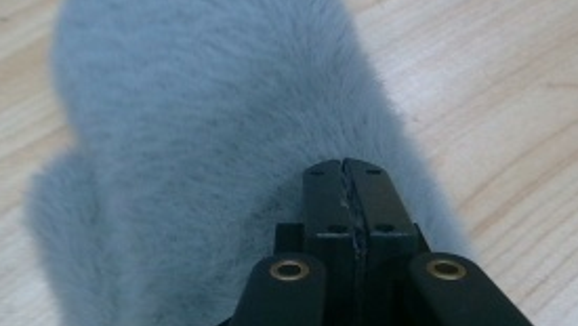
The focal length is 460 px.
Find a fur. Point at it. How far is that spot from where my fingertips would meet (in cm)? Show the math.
Where the fingertips would meet: at (331, 188), depth ≈ 10.8 cm
Fur: at (219, 89), depth ≈ 12.9 cm
Ahead = object depth − fingertip depth = 12.9 − 10.8 = 2.1 cm
Right of the fingertips ≈ -3.1 cm
Down from the fingertips ≈ -2.9 cm
Straight-line distance = √(ahead² + right² + down²) = √(2.1² + (-3.1)² + (-2.9)²) = 4.7 cm
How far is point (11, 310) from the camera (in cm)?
12.2
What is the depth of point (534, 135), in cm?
13.4
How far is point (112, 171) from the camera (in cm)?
12.0
